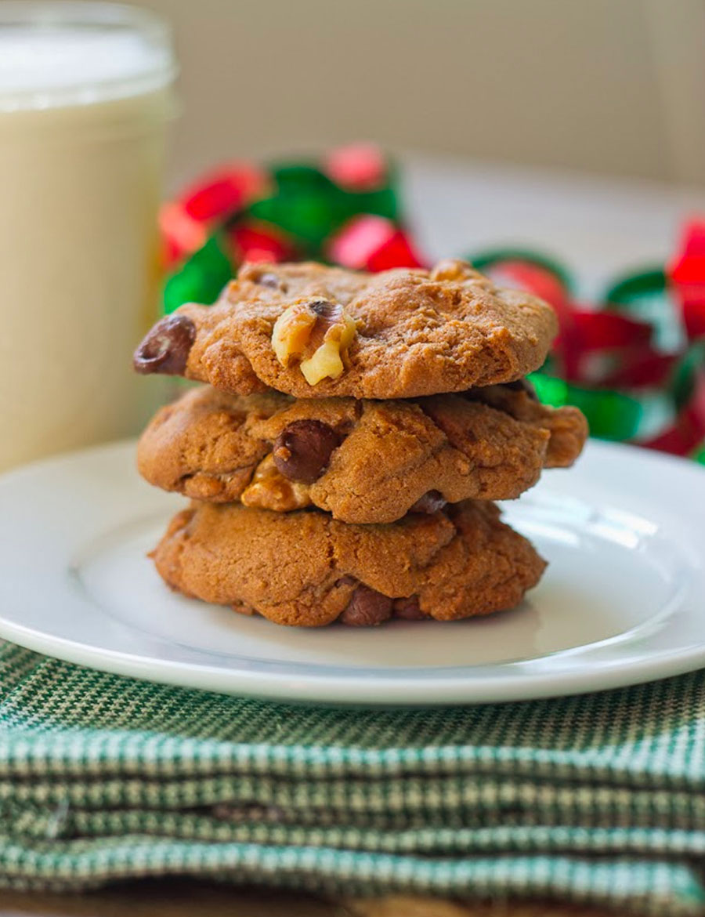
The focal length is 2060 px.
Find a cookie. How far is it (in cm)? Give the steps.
Location: (358, 451)
Endpoints: (138, 454), (581, 444)
Size in pixels = √((581 - 138)² + (454 - 444)²) = 443 px
Real size ≈ 7.5 cm
Depth = focal length · real size / size in pixels = 2060 · 7.5 / 443 = 34.9 cm
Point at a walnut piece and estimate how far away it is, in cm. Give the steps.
Location: (313, 338)
Endpoints: (274, 325), (346, 349)
Size in pixels = √((346 - 274)² + (349 - 325)²) = 76 px
Real size ≈ 1.2 cm
Depth = focal length · real size / size in pixels = 2060 · 1.2 / 76 = 32.5 cm
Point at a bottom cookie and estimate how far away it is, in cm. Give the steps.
Location: (349, 563)
Endpoints: (151, 555), (542, 568)
Size in pixels = √((542 - 151)² + (568 - 555)²) = 391 px
Real size ≈ 6.7 cm
Depth = focal length · real size / size in pixels = 2060 · 6.7 / 391 = 35.3 cm
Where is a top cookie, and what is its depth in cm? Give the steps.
Location: (354, 334)
Endpoints: (145, 338), (555, 327)
Size in pixels = √((555 - 145)² + (338 - 327)²) = 410 px
Real size ≈ 6.9 cm
Depth = focal length · real size / size in pixels = 2060 · 6.9 / 410 = 34.7 cm
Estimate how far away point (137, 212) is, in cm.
47.4
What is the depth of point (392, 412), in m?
0.34
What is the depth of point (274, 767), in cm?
30.0
